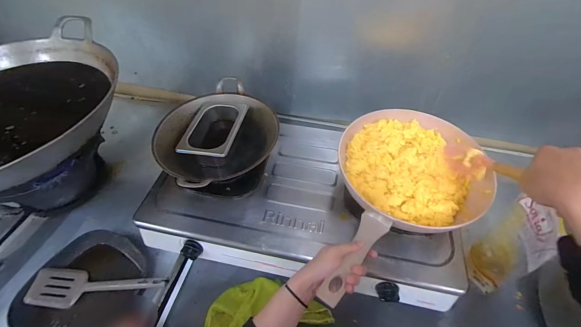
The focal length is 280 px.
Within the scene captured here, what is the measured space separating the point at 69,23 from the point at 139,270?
27.60 inches

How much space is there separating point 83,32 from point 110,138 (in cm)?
31.5

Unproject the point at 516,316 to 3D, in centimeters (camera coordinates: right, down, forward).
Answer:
(46.9, 31.7, 58.1)

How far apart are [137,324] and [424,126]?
743 millimetres

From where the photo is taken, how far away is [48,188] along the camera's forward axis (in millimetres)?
621

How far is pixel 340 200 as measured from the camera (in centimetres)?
63.2

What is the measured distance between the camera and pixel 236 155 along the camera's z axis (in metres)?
0.648

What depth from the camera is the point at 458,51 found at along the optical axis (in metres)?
0.712

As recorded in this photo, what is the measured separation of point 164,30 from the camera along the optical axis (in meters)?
0.880

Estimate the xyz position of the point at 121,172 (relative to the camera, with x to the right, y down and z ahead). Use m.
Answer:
(-0.500, 0.026, 0.828)

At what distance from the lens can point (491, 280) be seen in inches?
22.82

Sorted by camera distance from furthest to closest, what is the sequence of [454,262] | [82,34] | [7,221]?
[82,34]
[7,221]
[454,262]

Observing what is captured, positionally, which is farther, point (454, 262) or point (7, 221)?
point (7, 221)

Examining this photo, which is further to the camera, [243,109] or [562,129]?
[562,129]

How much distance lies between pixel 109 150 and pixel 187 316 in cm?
59.9

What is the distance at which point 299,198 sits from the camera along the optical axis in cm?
66.0

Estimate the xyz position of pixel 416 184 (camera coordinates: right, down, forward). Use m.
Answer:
(0.264, 0.045, 0.590)

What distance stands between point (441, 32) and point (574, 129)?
0.479 m

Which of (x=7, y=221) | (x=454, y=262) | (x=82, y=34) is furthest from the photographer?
(x=82, y=34)

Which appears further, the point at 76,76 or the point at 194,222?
the point at 76,76

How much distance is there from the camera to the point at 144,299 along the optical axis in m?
0.577

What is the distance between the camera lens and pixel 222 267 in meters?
0.640

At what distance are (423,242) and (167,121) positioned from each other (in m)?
0.631
